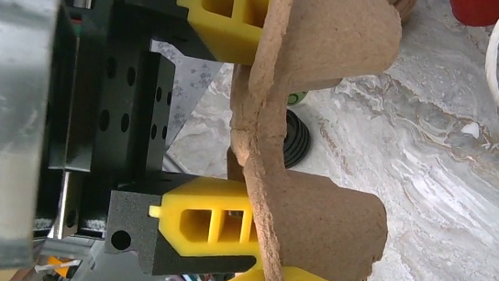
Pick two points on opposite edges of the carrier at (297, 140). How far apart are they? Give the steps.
True span ≈ 7.2 cm
Opposite edges: (295, 164), (299, 119)
Span in the image = √((299 - 295)² + (164 - 119)²) = 45 px
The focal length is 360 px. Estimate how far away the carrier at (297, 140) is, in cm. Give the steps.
Depth = focal length · true span / span in the image = 360 · 7.2 / 45 = 57.6 cm
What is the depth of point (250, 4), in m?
0.12
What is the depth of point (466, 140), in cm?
44.2
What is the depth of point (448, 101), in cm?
47.2
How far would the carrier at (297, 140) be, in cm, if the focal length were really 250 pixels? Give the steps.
Depth = focal length · true span / span in the image = 250 · 7.2 / 45 = 40.0 cm
